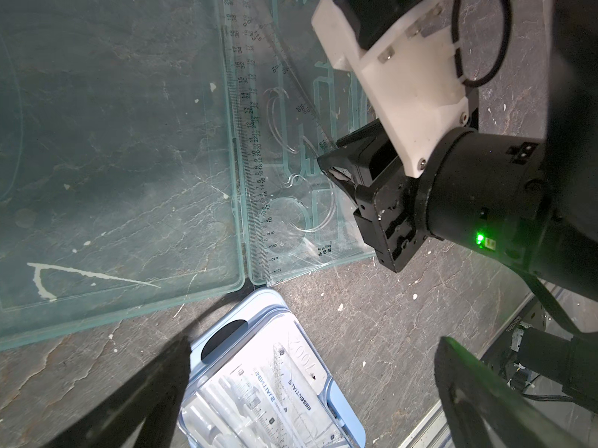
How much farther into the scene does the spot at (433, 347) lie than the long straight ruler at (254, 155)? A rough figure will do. 12 centimeters.
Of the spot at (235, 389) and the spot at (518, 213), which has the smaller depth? The spot at (518, 213).
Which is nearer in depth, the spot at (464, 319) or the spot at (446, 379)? The spot at (446, 379).
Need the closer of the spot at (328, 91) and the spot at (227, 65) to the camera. The spot at (227, 65).
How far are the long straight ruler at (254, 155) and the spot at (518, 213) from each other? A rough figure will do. 17 centimeters.
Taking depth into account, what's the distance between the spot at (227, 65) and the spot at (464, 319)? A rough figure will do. 41 centimeters.
